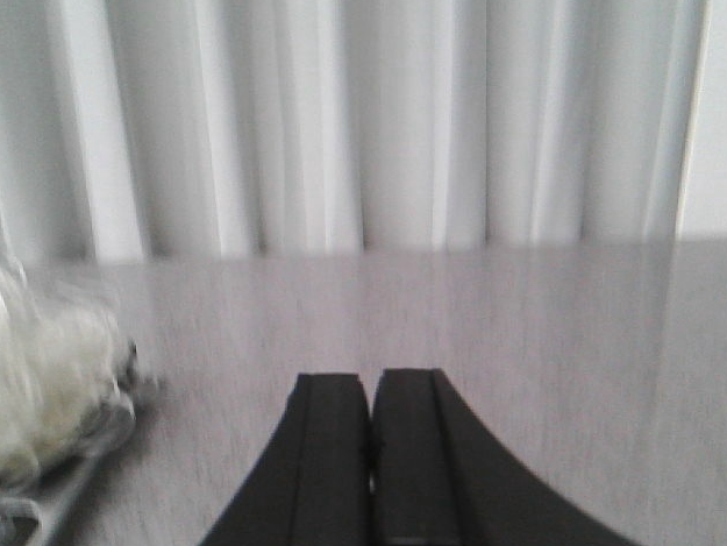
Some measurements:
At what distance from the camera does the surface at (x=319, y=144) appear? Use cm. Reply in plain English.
Roughly 69.8 cm.
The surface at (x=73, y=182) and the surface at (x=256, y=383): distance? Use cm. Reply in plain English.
I get 46.7 cm.
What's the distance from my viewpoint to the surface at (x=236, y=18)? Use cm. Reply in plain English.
It's about 64.7 cm away.
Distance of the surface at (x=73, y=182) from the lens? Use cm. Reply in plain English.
Close to 72.4 cm.
